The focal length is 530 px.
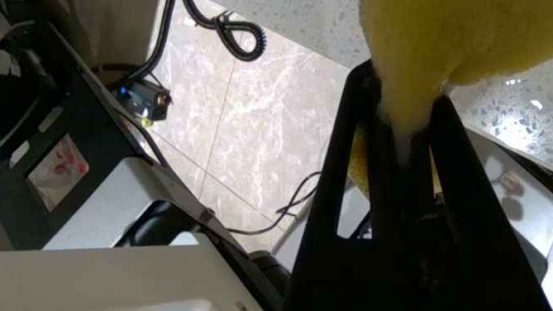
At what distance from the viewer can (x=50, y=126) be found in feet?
1.780

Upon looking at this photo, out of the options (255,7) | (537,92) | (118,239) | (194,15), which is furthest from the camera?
(194,15)

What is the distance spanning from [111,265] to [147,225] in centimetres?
13.3

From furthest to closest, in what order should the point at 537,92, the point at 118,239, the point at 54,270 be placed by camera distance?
the point at 118,239
the point at 54,270
the point at 537,92

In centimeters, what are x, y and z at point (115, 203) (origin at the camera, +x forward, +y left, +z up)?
(48.3, 13.7, -4.0)

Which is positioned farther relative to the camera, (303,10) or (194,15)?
(194,15)

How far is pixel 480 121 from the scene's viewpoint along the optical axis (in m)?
0.267

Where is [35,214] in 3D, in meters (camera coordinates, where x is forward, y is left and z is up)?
(0.526, 0.219, -0.053)

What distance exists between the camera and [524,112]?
0.251m

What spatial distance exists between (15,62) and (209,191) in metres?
1.220

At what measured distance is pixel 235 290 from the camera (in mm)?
429

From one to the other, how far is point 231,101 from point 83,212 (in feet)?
3.728

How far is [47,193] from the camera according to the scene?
1.732 feet

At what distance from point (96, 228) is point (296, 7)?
10.65 inches

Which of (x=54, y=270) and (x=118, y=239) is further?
(x=118, y=239)

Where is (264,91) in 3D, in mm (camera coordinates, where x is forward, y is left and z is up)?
(1524, 31, 182)

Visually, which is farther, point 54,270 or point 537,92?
point 54,270

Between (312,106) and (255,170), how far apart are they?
0.292 m

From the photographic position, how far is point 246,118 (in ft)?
5.194

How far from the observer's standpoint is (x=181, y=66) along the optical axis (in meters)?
1.736

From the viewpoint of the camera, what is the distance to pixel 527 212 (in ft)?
2.804

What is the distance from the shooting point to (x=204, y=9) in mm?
1629

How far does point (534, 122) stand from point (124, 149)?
361mm
